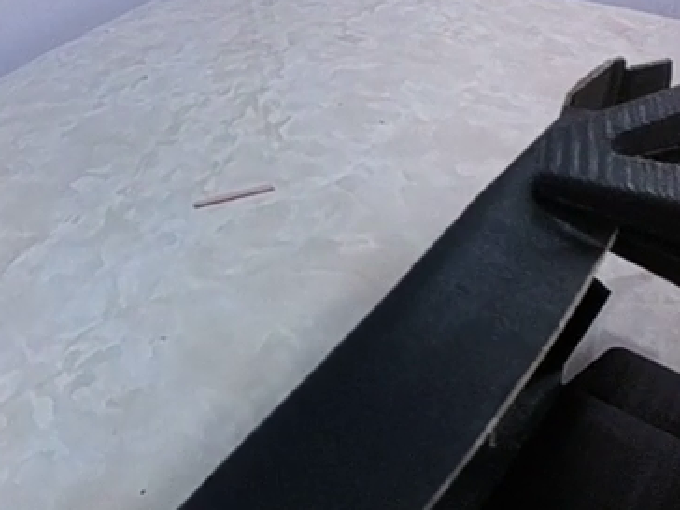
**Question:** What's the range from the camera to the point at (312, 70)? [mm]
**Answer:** 394 millimetres.

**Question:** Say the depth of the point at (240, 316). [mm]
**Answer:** 222 millimetres.

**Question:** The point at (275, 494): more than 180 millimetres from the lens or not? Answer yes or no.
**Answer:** No.

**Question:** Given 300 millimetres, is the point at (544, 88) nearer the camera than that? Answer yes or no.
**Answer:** No.

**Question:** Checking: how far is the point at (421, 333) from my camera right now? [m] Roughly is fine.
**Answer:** 0.10 metres.

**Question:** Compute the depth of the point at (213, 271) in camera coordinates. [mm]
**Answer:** 242 millimetres.

